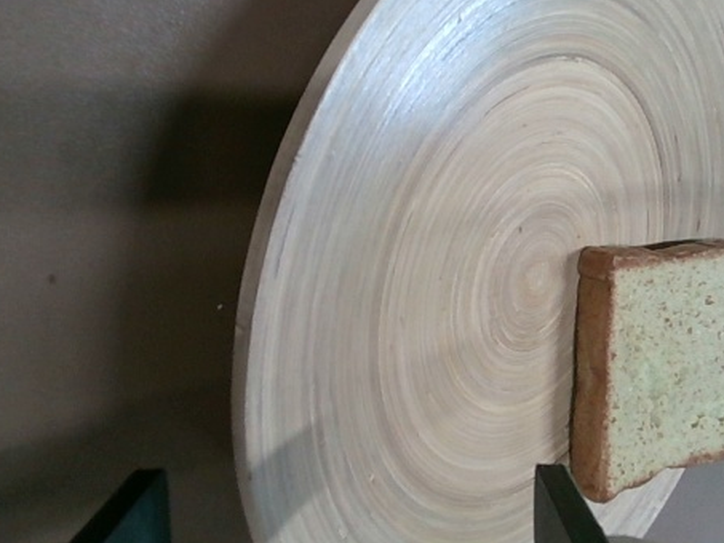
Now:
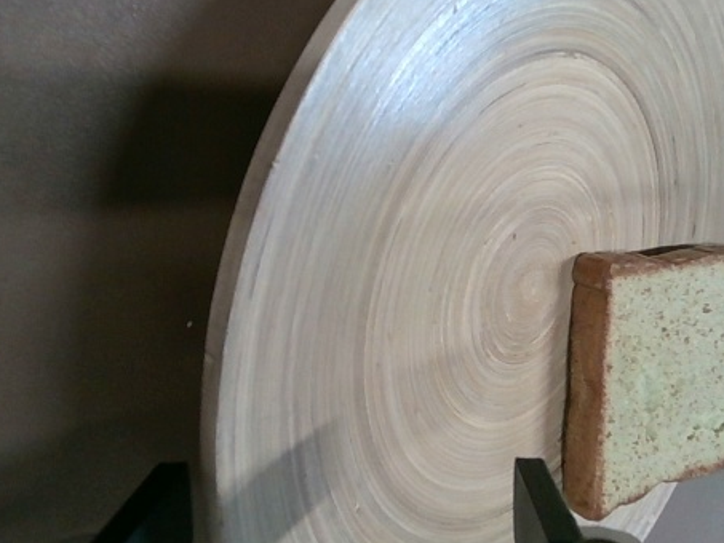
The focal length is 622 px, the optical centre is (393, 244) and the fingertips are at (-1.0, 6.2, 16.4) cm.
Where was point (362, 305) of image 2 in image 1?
[376, 290]
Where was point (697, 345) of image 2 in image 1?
[700, 336]
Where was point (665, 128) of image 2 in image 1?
[667, 127]
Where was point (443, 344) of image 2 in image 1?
[453, 330]
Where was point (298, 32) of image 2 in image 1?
[315, 44]
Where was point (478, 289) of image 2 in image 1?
[486, 279]
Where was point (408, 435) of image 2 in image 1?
[420, 414]
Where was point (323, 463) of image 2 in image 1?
[341, 435]
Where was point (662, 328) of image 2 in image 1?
[665, 318]
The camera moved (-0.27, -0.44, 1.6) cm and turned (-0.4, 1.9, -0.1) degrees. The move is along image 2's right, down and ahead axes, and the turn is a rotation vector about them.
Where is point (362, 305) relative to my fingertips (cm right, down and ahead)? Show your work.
Same point in image 1: (376, 290)
Lens distortion: small
Corrected for the turn = (376, 290) rotated by (0.4, -1.9, 0.1) degrees = (355, 286)
Disparity in y = 286 − 305 = -19 px
Pixels from centre = 286 − 244 = 42 px
Depth = (focal length × move down − pixels from centre × move ahead) ÷ disparity = (622 × (-0.44) − 42 × 1.6) ÷ (-19) = (-273.68 − 67.2) ÷ (-19) = -340.88 ÷ (-19) = 17.9 cm
Right of the camera = (x − centre x) × depth ÷ focal length = (362 − 393) × 17.9 ÷ 622 = -0.9 cm
Down from the camera = (y − centre y) × depth ÷ focal length = (305 − 244) × 17.9 ÷ 622 = 1.8 cm
From the fingertips = (right, down, depth) − fingertips = (-0.9, 1.8, 17.9) − (-1.0, 6.2, 16.4) = (0.1, -4.4, 1.5) cm
Between the fingers? no
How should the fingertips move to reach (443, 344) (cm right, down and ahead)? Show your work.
Same point in image 1: (453, 330)
Lens distortion: small
Corrected for the turn = (453, 330) rotated by (0.4, -1.9, 0.1) degrees = (432, 325)
Disparity in y = 325 − 344 = -19 px
Pixels from centre = 325 − 244 = 81 px
Depth = (focal length × move down − pixels from centre × move ahead) ÷ disparity = (622 × (-0.44) − 81 × 1.6) ÷ (-19) = (-273.68 − 129.6) ÷ (-19) = -403.28 ÷ (-19) = 21.2 cm
Right of the camera = (x − centre x) × depth ÷ focal length = (443 − 393) × 21.2 ÷ 622 = 1.7 cm
Down from the camera = (y − centre y) × depth ÷ focal length = (344 − 244) × 21.2 ÷ 622 = 3.4 cm
From the fingertips = (right, down, depth) − fingertips = (1.7, 3.4, 21.2) − (-1.0, 6.2, 16.4) = (2.7, -2.8, 4.8) cm
Between the fingers? no
